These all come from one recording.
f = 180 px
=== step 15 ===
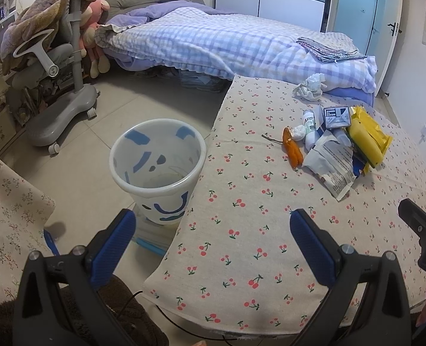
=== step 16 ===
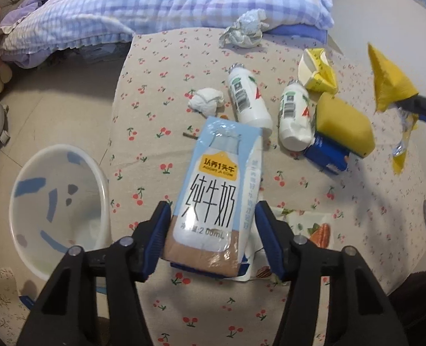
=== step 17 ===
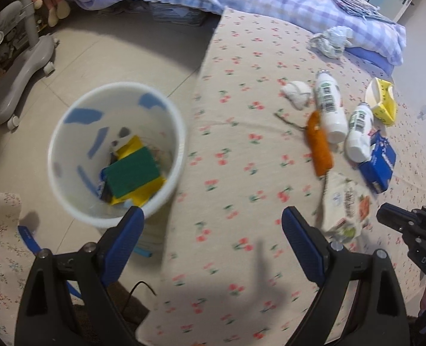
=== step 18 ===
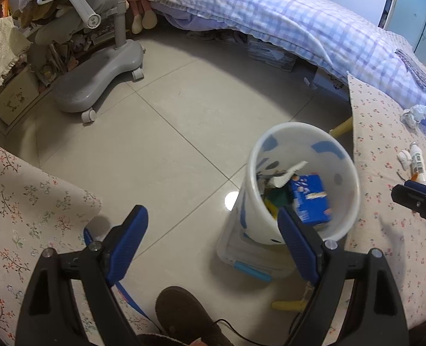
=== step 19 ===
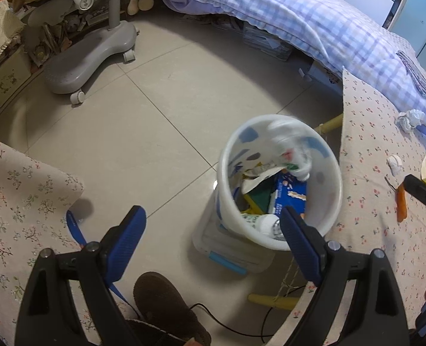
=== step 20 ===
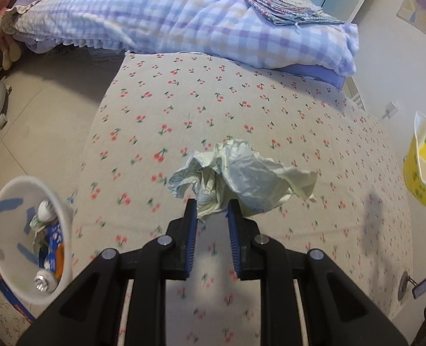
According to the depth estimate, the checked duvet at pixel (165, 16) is 29.1 centimeters from the camera.
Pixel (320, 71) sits 30.0 centimeters from the camera.
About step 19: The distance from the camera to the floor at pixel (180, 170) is 53.1 centimeters.
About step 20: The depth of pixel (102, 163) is 19.4 centimeters.
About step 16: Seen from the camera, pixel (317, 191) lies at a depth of 19.1 centimeters.
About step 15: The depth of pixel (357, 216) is 22.5 centimeters.
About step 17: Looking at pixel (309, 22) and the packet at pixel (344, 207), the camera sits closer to the packet at pixel (344, 207).
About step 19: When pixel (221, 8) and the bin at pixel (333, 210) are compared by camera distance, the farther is pixel (221, 8).
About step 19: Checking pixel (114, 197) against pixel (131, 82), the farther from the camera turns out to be pixel (131, 82).
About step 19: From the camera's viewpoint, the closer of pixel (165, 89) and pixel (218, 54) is pixel (165, 89).
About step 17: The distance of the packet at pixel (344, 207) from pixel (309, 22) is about 39.4 centimeters.
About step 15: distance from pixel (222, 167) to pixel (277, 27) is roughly 105.0 centimeters
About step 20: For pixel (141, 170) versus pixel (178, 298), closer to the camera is pixel (178, 298).
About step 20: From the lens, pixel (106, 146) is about 20.3 centimeters away.
